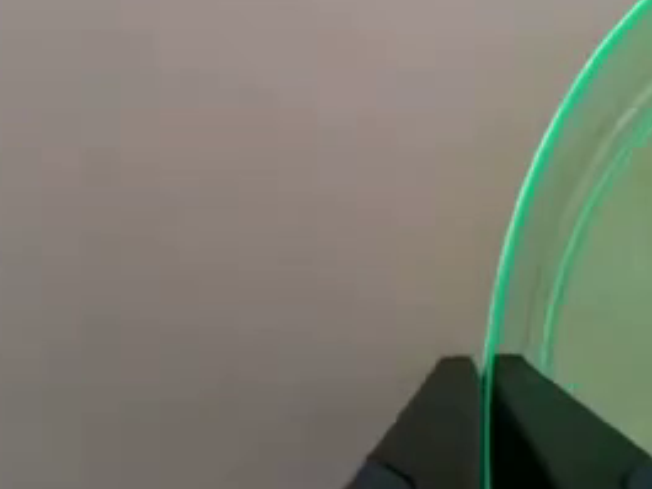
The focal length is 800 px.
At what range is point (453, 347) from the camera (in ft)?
0.383

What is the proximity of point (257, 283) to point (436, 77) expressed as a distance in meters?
0.040

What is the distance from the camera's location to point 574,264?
124 millimetres

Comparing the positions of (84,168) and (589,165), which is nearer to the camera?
(84,168)

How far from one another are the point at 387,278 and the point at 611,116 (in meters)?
0.047

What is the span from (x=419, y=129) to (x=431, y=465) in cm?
5.7

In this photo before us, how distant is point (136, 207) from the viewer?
10.4 cm

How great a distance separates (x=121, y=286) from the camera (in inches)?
4.07

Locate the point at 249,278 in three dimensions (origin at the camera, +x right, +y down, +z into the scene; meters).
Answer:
(-0.010, 0.005, 0.107)

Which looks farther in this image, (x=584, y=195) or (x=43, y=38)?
(x=584, y=195)

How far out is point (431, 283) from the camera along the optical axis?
0.115 metres

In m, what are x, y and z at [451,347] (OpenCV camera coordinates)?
(0.019, 0.015, 0.117)

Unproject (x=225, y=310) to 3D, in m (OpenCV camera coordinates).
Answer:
(-0.013, 0.009, 0.107)

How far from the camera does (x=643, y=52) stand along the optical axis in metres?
0.125

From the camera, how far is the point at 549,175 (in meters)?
0.124

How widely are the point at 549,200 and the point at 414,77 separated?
3.0 cm

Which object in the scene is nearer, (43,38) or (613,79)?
(43,38)

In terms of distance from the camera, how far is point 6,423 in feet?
0.328

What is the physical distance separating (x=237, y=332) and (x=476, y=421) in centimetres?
3.8

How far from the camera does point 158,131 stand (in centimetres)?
10.5
